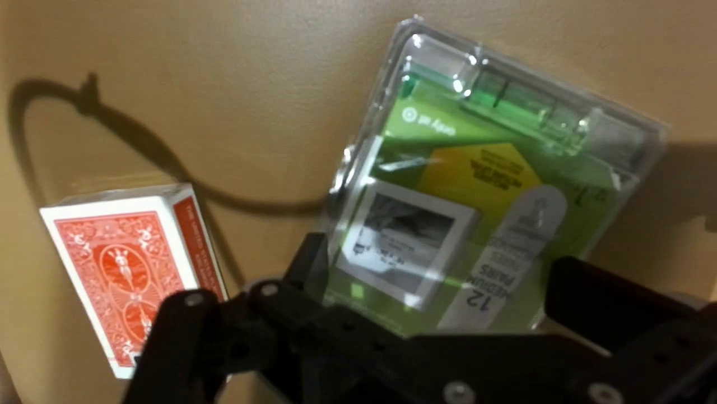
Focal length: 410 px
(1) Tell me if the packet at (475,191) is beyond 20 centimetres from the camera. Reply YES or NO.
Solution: NO
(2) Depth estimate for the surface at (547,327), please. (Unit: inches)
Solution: approx. 6.7 inches
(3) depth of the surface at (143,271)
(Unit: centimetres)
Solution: approx. 17.9 centimetres
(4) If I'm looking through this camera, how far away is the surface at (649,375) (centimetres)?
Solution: approx. 7.5 centimetres
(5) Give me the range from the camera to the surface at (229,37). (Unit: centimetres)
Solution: approx. 16.1 centimetres
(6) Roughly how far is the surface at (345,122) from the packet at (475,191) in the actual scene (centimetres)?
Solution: approx. 5.6 centimetres
